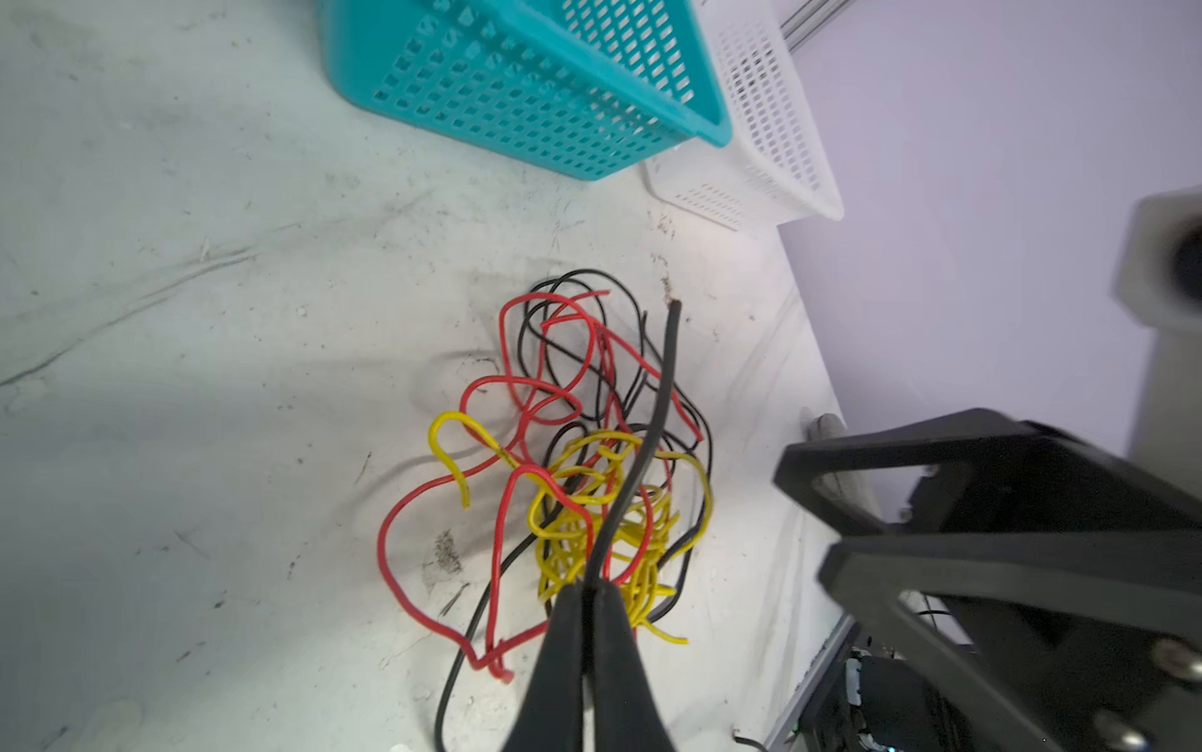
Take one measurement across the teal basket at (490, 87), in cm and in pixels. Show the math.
Physical size ~ 24.0 cm
Edge pixels: (338, 89), (720, 89)
Size in the image = 720 - 338 = 382 px
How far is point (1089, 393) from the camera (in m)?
0.489
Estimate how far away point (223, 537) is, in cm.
14.4
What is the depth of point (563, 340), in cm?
27.6
